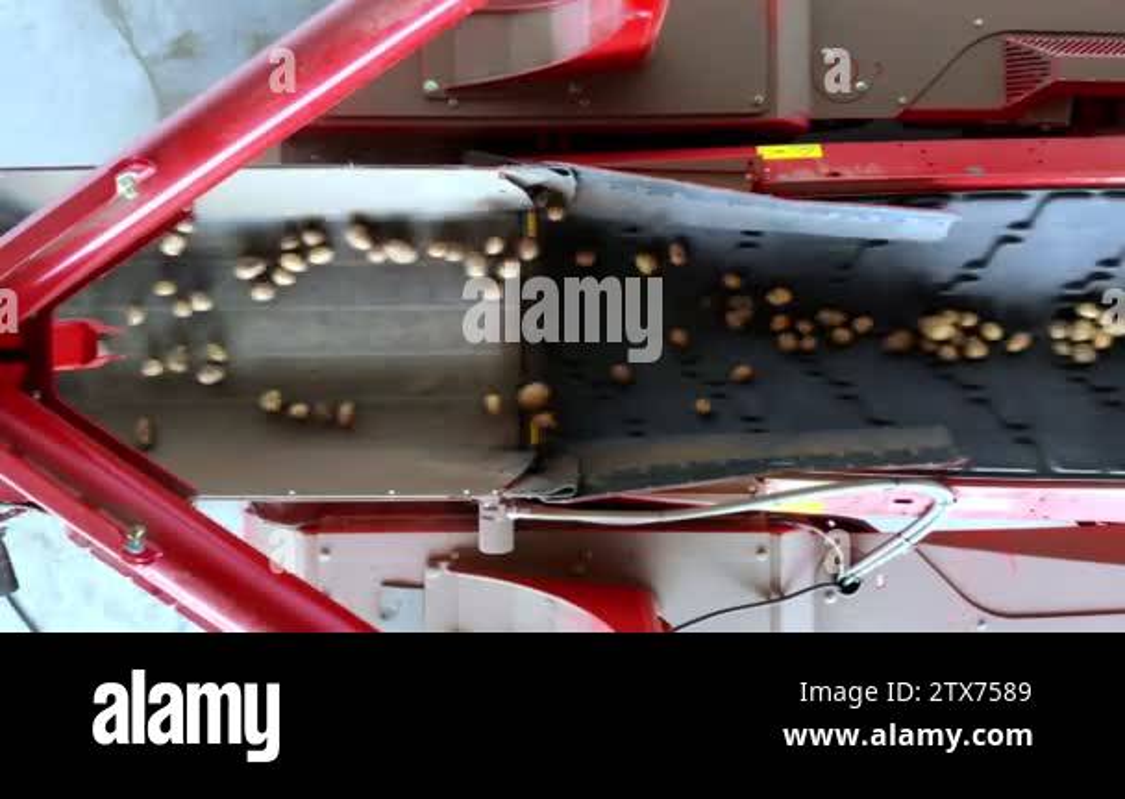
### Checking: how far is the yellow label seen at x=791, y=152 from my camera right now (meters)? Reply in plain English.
The yellow label seen at x=791, y=152 has a depth from the camera of 3.91 meters.

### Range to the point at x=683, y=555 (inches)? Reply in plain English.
The point at x=683, y=555 has a depth from the camera of 170 inches.

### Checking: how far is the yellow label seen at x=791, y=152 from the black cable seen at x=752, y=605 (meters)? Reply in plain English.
The distance separating the yellow label seen at x=791, y=152 and the black cable seen at x=752, y=605 is roughly 1.16 meters.

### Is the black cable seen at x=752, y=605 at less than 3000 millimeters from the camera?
no

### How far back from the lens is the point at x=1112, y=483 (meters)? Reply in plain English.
The point at x=1112, y=483 lies at roughly 3.84 meters from the camera.

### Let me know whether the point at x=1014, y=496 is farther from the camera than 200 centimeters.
yes

